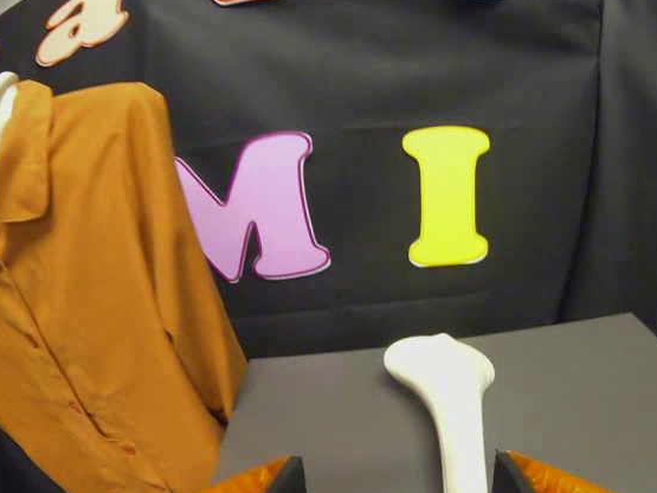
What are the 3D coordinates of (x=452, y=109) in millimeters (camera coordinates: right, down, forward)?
(211, -294, 645)

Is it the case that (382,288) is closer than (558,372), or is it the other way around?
(558,372)

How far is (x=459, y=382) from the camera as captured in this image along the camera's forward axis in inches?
12.52

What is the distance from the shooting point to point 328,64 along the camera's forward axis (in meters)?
0.622

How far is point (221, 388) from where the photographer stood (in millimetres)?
381

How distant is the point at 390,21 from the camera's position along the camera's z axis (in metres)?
0.588

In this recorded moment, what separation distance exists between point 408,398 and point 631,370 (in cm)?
26.5

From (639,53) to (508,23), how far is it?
272 millimetres

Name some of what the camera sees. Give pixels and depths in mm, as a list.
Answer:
- grey table [616,396]: 290 mm
- orange-brown button shirt [78,301]: 305 mm

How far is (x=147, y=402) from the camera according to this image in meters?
0.322

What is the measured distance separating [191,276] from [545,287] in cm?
75.8

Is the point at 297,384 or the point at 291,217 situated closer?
the point at 297,384

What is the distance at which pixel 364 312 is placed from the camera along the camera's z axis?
79.8 centimetres

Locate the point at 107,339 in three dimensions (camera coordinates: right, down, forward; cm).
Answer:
(-21.1, 8.7, 31.1)

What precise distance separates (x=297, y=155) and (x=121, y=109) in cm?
41.9

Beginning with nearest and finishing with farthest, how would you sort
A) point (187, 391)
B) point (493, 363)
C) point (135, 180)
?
point (135, 180) < point (187, 391) < point (493, 363)

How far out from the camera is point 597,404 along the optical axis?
29.0 centimetres

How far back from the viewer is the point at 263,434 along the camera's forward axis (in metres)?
0.347
